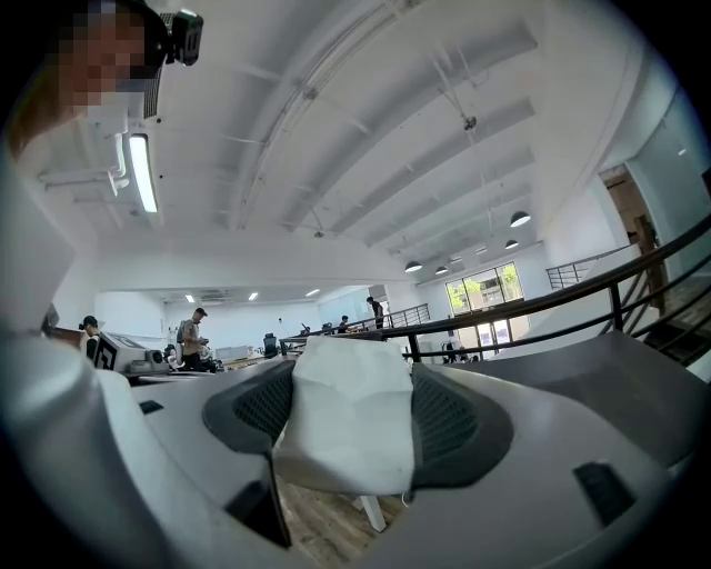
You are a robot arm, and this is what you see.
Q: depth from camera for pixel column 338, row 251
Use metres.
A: Approximately 5.117 m.
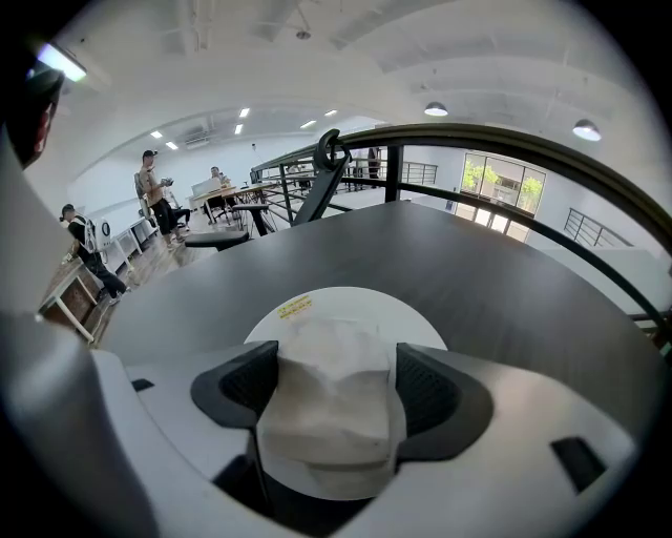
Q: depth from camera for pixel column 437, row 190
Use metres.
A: Approximately 0.491 m.
